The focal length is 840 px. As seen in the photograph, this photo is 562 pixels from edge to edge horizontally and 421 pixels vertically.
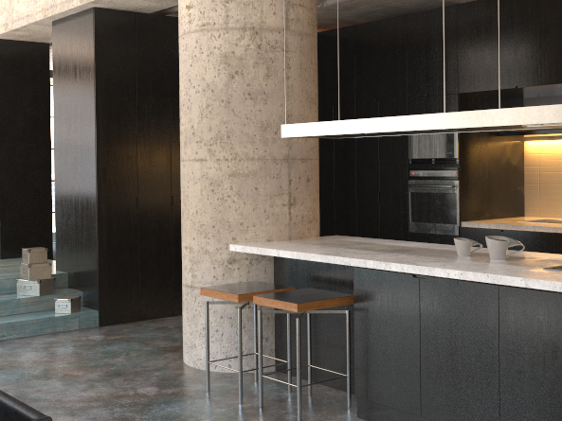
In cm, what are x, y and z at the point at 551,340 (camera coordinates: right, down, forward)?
(126, 61, 387)

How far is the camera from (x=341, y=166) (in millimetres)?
9229

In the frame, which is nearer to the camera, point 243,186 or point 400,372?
point 400,372

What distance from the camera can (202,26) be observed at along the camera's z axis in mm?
6177

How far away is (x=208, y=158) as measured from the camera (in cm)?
620

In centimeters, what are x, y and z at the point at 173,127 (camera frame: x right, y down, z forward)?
(-107, -84, 853)

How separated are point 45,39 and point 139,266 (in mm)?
3339

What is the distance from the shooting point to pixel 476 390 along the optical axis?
4251 mm

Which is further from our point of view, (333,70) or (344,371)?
(333,70)

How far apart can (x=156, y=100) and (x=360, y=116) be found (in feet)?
7.03

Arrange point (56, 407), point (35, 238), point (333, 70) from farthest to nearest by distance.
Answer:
point (35, 238) → point (333, 70) → point (56, 407)

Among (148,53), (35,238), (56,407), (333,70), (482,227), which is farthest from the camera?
(35,238)

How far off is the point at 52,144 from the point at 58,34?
8.52m

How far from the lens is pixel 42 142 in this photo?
10325mm

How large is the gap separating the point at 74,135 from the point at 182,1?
8.47 ft

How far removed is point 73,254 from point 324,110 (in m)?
3.10

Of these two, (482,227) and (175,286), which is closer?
(482,227)

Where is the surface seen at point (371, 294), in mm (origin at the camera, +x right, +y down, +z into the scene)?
(522, 487, 4858)

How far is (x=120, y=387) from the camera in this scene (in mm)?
5910

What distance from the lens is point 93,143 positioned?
810 cm

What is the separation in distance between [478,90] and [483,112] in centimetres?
336

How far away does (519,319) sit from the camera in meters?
4.01

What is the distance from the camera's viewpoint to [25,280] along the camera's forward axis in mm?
8216
